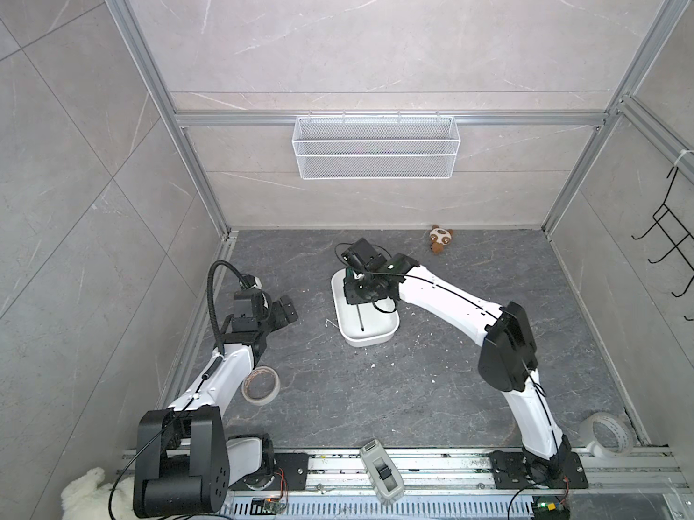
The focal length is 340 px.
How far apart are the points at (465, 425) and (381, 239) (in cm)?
63.0
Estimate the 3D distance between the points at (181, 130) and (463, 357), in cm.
99.3
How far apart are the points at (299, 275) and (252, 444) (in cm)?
55.2
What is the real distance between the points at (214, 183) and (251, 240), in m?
0.22
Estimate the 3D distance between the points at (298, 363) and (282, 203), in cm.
54.8
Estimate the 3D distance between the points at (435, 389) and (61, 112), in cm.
97.7
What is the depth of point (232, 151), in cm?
102.3
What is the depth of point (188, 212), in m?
1.04
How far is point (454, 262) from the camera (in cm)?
113.7
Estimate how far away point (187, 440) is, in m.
0.45
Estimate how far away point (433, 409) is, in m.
0.84
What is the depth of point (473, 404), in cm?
84.8
